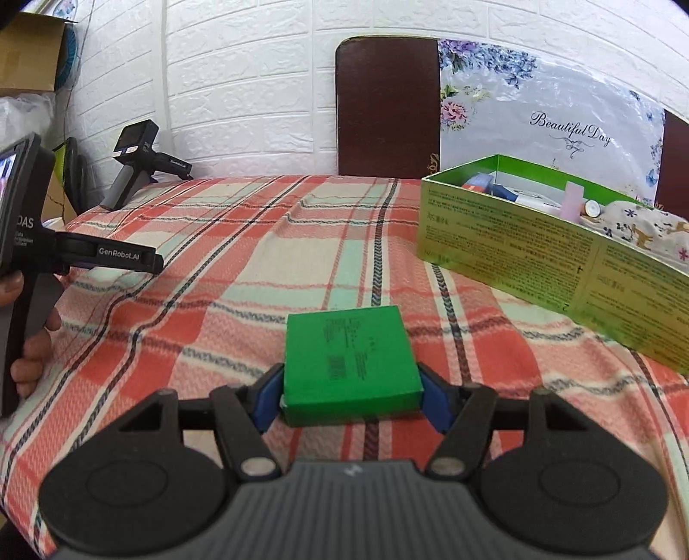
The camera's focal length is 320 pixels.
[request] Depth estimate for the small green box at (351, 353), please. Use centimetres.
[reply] 13.1cm
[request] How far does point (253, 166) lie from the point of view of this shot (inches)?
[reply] 21.8in
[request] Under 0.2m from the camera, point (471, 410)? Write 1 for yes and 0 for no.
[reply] 1
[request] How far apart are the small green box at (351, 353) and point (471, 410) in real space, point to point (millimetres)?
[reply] 62mm
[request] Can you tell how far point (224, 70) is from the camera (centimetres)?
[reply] 44.9cm
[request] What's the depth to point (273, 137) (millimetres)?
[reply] 518mm
